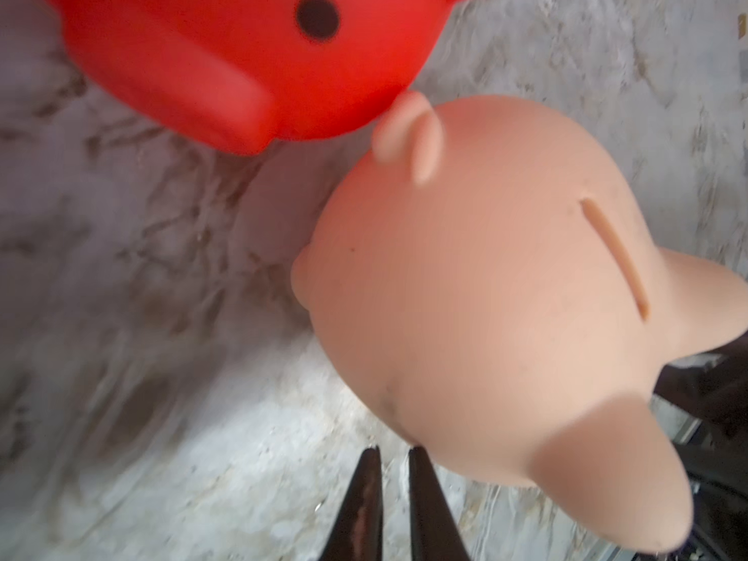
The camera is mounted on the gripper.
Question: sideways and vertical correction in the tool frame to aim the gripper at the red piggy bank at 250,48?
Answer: Left by 1.0 inches, then up by 3.7 inches.

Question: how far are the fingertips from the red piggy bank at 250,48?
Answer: 3.8 inches.

